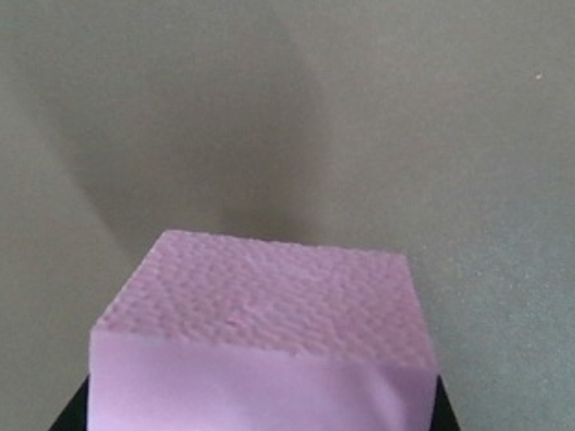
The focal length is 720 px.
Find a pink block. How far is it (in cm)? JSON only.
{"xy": [262, 372], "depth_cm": 12.4}
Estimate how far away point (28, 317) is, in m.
0.252
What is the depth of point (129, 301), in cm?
13.6
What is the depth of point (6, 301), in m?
0.251
